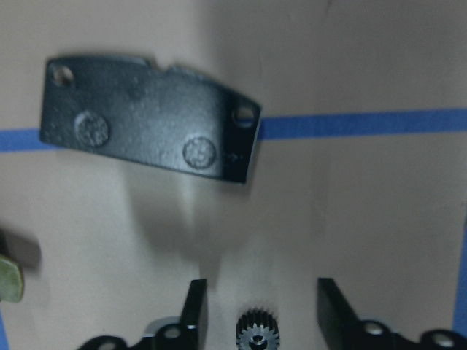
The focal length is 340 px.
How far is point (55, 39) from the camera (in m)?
0.142
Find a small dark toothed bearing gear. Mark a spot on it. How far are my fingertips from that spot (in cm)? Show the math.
Where the fingertips would meet: at (261, 297), depth ≈ 16.0 cm
Small dark toothed bearing gear: at (257, 327), depth ≈ 16.5 cm
Forward = object depth - fingertip depth = 16.5 - 16.0 = 0.5 cm
Right of the fingertips ≈ -0.2 cm
Down from the fingertips ≈ 1.6 cm
Distance = √(forward² + right² + down²) = √(0.5² + (-0.2)² + 1.6²) = 1.7 cm
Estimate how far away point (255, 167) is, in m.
0.155
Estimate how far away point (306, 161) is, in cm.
15.5
